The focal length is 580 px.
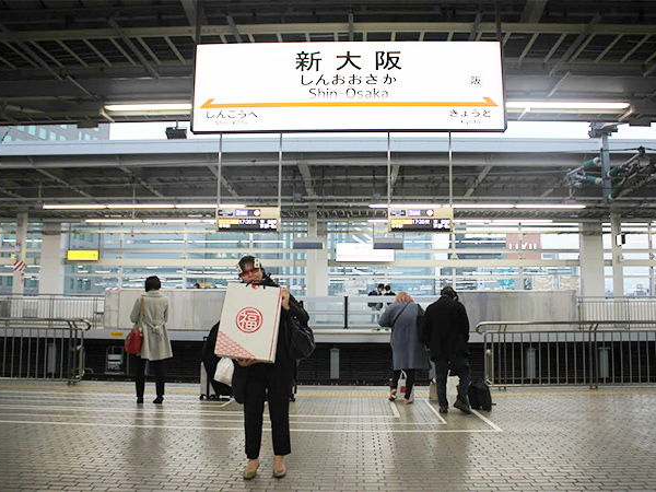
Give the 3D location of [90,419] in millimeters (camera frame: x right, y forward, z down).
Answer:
(-2662, 6493, 1941)

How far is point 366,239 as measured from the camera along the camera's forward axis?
27130 mm

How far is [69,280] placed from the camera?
2772 cm

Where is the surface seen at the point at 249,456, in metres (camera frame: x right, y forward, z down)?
(-0.58, 4.30, 1.57)

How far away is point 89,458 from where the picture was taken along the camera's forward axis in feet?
15.8

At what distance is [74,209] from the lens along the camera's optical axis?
946 inches

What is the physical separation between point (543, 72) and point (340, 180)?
13229mm

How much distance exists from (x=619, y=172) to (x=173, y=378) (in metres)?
13.0

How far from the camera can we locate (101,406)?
24.2 ft

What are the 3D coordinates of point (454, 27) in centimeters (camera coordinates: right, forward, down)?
(155, 705, -268)

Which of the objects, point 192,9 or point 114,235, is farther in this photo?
point 114,235

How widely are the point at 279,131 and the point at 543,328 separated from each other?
10644mm

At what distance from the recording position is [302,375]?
14638mm

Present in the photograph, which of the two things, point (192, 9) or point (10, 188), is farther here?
point (10, 188)

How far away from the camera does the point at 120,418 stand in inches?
258

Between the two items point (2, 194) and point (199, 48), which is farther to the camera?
point (2, 194)

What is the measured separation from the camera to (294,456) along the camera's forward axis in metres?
4.91

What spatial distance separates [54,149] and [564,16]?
15.4m

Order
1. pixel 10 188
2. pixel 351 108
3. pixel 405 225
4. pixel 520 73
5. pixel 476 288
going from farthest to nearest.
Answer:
1. pixel 476 288
2. pixel 10 188
3. pixel 405 225
4. pixel 520 73
5. pixel 351 108

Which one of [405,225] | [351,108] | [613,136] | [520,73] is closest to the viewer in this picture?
[351,108]

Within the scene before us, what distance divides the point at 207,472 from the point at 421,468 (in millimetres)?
1672

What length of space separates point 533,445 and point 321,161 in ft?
42.8

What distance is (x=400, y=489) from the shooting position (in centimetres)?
402
